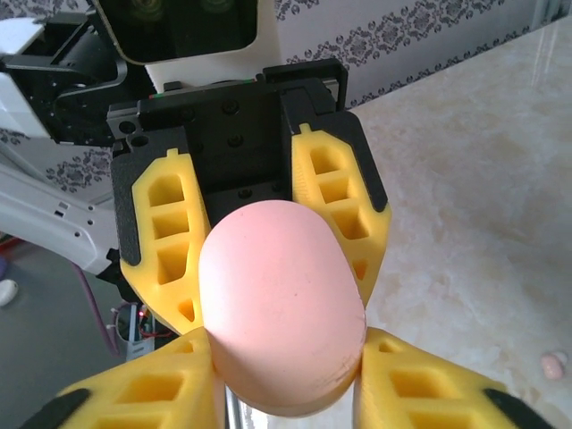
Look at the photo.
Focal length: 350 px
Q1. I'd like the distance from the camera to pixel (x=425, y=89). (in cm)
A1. It's about 61.1 centimetres away.

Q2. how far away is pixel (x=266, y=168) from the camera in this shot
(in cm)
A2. That's 15.6 centimetres.

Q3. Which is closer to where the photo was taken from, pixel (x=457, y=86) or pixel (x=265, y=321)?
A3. Pretty sure it's pixel (x=265, y=321).

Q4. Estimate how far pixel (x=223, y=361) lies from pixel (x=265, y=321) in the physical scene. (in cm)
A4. Looks like 1.3 centimetres.

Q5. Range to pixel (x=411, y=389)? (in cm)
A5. I'd say 7.1 centimetres.

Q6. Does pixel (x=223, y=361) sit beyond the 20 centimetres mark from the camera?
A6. no

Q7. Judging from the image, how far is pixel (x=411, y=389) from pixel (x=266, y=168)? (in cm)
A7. It's about 10.8 centimetres.

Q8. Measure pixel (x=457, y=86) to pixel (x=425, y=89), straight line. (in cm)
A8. My estimate is 5.0 centimetres.

